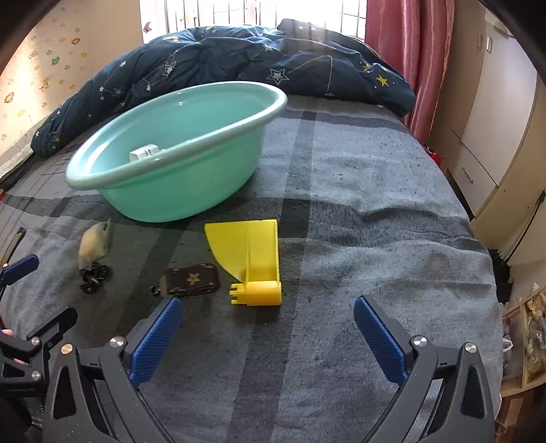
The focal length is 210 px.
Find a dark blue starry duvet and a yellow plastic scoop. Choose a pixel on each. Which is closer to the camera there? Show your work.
Dark blue starry duvet: at (239, 61), depth: about 41.2 cm
Yellow plastic scoop: at (253, 259), depth: about 16.0 cm
Depths: 16.0 < 41.2
Answer: yellow plastic scoop
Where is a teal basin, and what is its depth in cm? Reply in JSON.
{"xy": [160, 191], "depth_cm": 15.0}
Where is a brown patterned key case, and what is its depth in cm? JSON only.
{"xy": [191, 279], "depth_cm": 15.2}
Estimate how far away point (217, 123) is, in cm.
28.9
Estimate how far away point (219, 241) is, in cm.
17.3
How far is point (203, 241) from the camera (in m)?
0.185
